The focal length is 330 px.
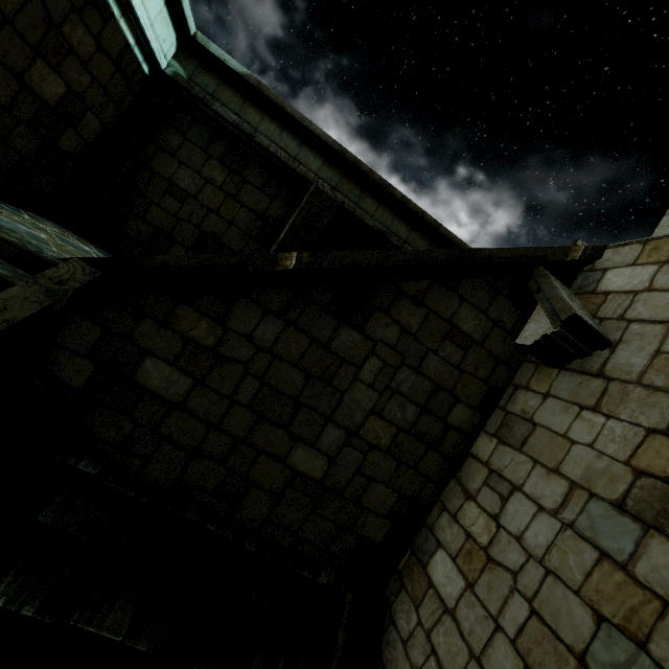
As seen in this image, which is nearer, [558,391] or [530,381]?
[558,391]

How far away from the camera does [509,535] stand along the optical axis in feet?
10.9

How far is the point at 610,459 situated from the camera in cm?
293

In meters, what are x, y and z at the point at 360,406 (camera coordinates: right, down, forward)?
(0.31, 0.87, 4.06)

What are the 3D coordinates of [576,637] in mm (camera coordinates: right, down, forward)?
(1787, 2235, 2471)

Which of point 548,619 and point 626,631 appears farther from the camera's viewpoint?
point 548,619

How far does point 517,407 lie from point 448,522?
5.35 ft

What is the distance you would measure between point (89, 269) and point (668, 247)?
19.4ft

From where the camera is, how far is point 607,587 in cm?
248

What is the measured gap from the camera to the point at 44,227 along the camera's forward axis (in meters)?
4.43

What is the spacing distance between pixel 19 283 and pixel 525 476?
5.01 metres

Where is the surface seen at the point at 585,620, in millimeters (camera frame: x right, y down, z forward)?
(1861, 2117, 2477)

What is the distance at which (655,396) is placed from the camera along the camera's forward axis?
114 inches

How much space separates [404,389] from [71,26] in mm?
5731

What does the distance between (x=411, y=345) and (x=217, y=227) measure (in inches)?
162

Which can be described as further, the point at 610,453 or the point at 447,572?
the point at 447,572

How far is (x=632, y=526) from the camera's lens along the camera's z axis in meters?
2.55

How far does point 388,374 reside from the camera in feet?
13.4

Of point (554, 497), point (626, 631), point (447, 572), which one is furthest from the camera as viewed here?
point (447, 572)

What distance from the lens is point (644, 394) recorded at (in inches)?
117

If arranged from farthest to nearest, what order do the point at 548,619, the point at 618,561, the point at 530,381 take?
the point at 530,381 → the point at 548,619 → the point at 618,561

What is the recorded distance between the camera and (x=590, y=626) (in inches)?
96.0

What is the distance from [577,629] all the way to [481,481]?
1547 mm
